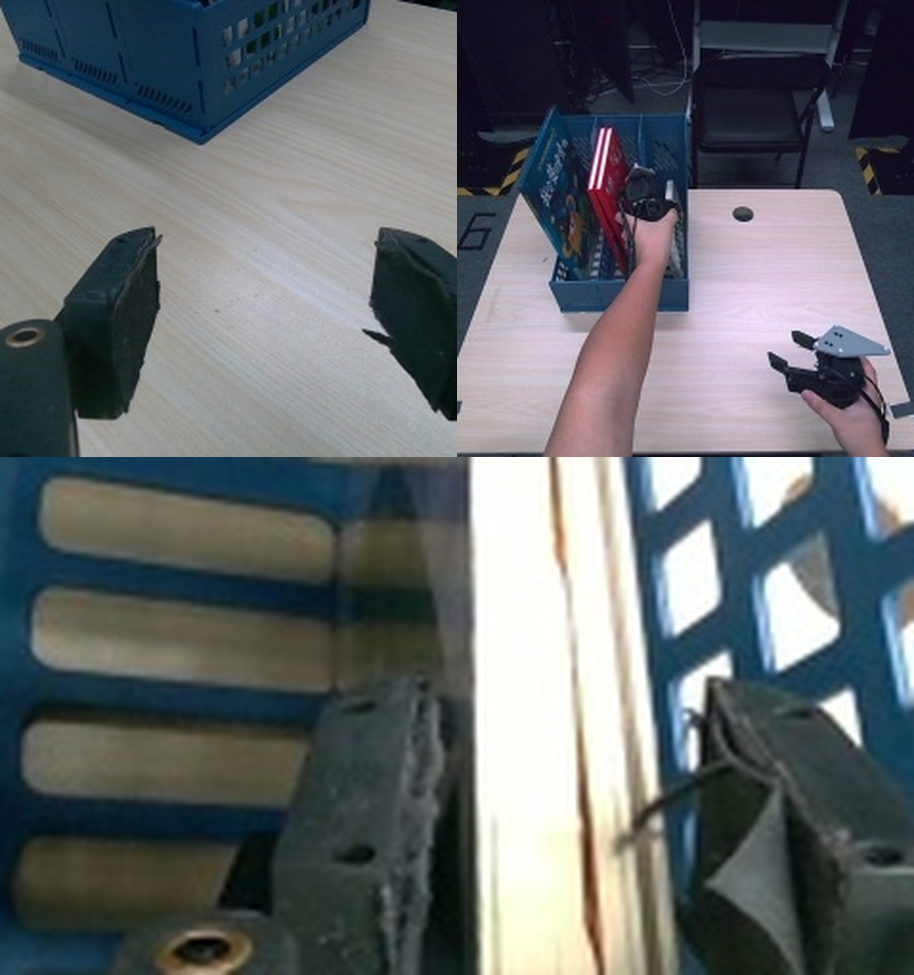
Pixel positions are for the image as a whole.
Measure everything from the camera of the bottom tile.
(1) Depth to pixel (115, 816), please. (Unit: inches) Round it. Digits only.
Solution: 8
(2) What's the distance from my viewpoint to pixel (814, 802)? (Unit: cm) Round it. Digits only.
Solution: 8
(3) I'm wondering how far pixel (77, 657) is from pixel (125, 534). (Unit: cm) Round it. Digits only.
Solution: 3
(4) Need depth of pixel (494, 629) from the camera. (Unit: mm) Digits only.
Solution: 105
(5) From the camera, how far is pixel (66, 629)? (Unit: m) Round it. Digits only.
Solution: 0.21
